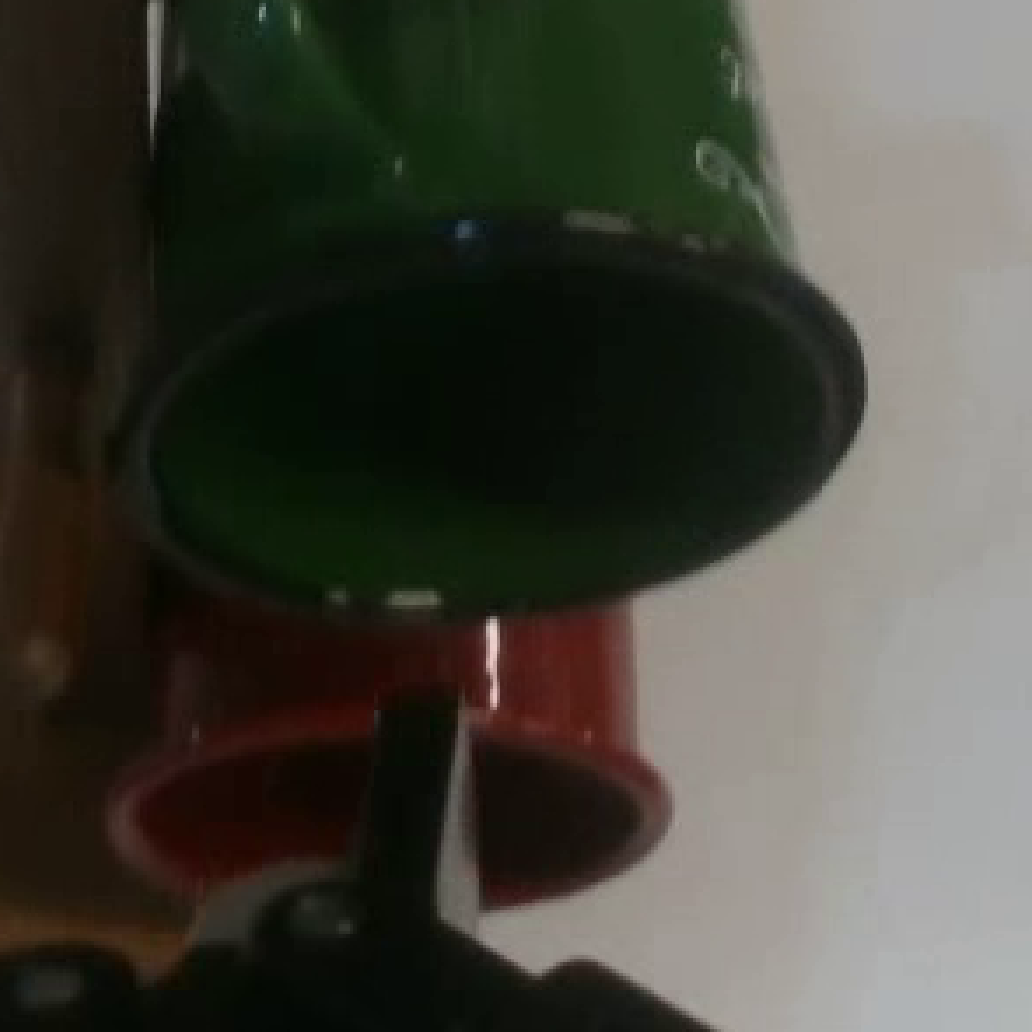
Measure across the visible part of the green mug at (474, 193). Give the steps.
True size ≈ 6.9 cm
Edges: (159, 172), (784, 215)
Size in pixels = √((784 - 159)² + (215 - 172)²) = 626 px
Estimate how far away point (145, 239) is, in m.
0.244
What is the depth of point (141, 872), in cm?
41.6
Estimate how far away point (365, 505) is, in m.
0.279
